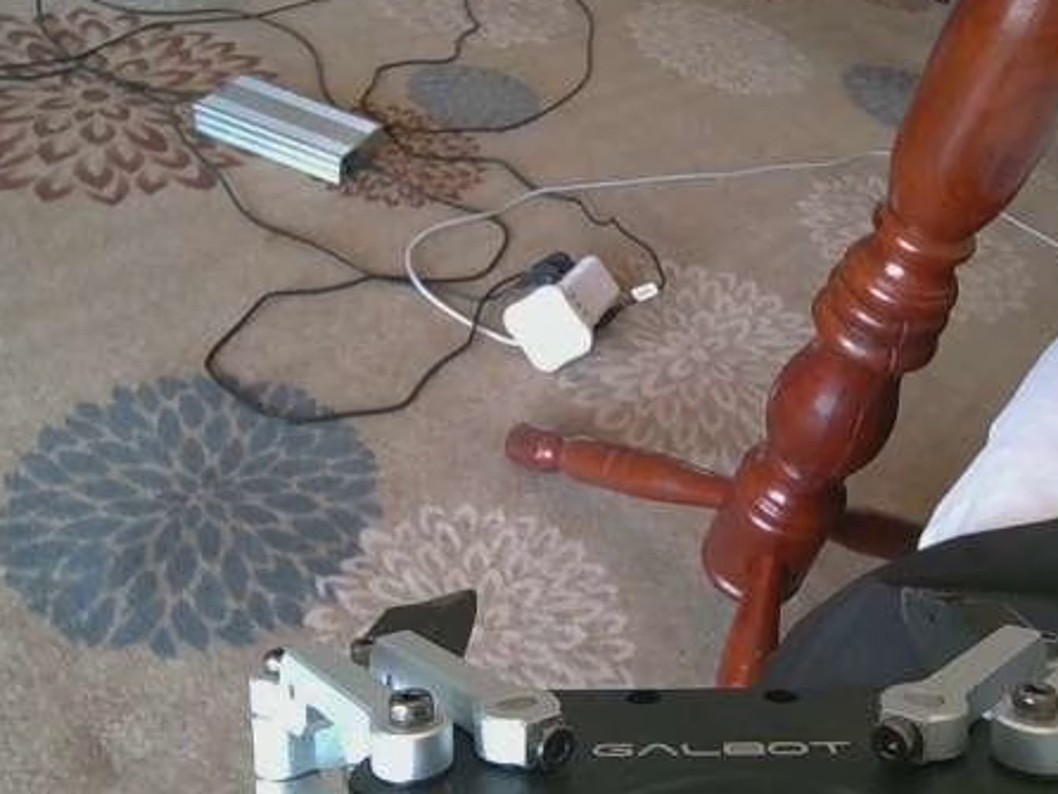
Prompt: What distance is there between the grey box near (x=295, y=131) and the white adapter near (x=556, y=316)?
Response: ~57 cm

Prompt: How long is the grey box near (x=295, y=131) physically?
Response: ~26 cm

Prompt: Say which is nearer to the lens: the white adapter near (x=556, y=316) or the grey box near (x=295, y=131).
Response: the white adapter

